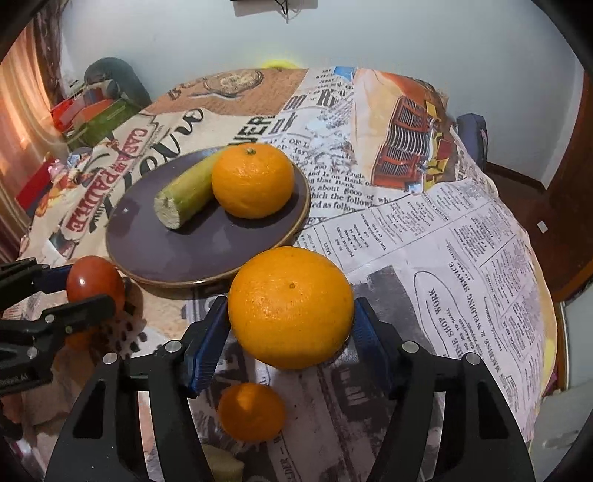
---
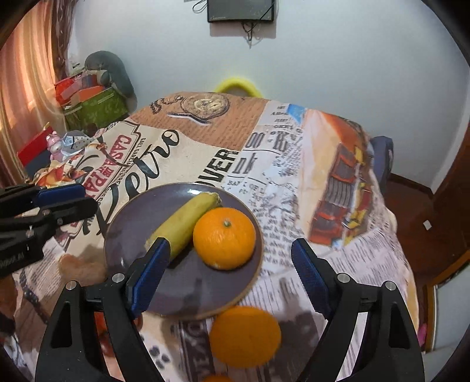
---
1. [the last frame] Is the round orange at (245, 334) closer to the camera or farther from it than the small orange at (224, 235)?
closer
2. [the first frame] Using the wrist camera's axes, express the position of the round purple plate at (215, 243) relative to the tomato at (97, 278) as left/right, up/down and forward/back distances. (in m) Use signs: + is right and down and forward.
0.065, -0.023, 0.066
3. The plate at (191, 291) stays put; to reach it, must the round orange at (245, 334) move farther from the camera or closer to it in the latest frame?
farther
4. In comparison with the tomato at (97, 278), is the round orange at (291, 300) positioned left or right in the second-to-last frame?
right
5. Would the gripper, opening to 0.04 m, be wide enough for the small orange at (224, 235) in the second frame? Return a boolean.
False
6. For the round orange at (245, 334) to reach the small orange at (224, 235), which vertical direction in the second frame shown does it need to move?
up
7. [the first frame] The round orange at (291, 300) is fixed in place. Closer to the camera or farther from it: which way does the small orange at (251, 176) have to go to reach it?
closer
